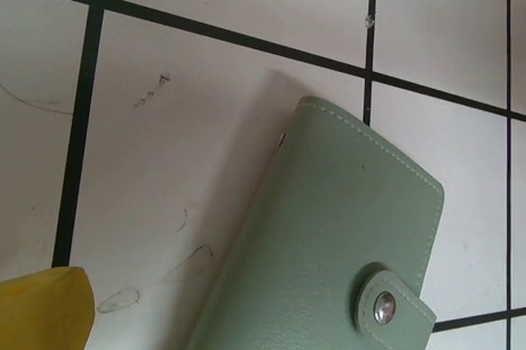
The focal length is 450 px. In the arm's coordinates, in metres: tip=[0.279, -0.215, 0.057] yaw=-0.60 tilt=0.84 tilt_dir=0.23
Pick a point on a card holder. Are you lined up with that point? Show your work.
Card holder: at (323, 278)
Spot straight below the gripper: (222, 263)
Gap right in the image ≈ 0.028 m
Gap up in the image ≈ -0.006 m
Image right, in the arm's axes = (cos(yaw), sin(yaw)) = (cos(-0.60), sin(-0.60)) = (0.825, -0.565)
Image up, in the arm's axes = (-sin(yaw), cos(yaw)) = (0.565, 0.825)
Move = gap right × image right + gap up × image up = 0.028 × (0.825, -0.565) + (-0.006) × (0.565, 0.825) = (0.020, -0.021) m
Target = tip + move = (0.279, -0.215) + (0.020, -0.021) = (0.299, -0.236) m
Distance to move = √(0.020² + (-0.021)²) = 0.029 m
Lined up (within 0.02 m)? 0.029 ≥ 0.02, so no
